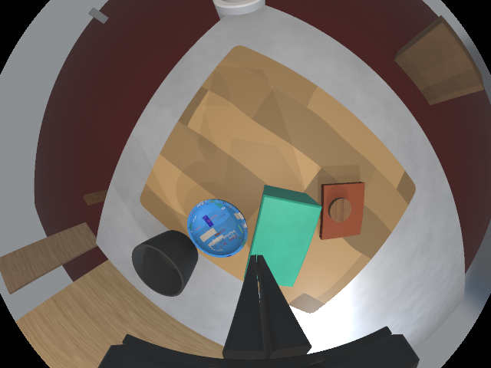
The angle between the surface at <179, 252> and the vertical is 5°.
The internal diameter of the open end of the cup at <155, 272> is 8 cm.
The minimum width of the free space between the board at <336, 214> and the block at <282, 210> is 2 cm.
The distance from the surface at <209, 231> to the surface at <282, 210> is 12 cm.
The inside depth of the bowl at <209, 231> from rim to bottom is 2 cm.
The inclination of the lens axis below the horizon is 80°.
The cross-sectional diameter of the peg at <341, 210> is 3 cm.
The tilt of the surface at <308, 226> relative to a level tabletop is 0°.
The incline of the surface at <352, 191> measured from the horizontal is 0°.
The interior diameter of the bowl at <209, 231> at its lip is 7 cm.
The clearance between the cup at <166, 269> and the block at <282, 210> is 7 cm.
